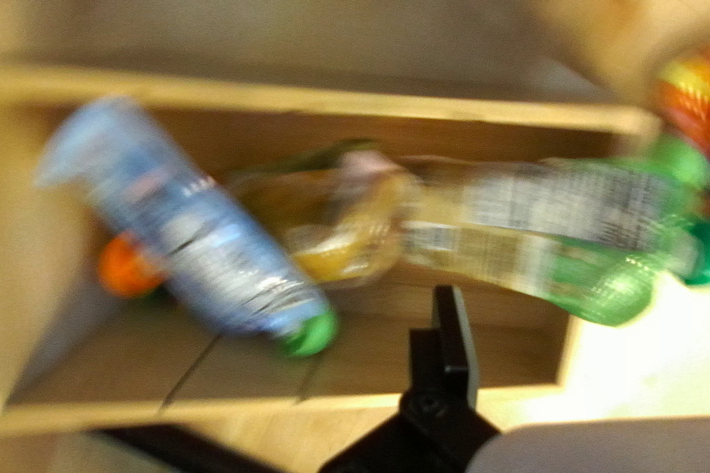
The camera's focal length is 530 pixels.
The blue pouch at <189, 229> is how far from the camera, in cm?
roughly 21.7 cm
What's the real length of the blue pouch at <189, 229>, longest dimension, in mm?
roughly 153 mm
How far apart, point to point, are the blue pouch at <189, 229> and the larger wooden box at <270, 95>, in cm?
roughly 6.6 cm
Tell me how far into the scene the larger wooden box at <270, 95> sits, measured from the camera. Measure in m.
roughly 0.193 m
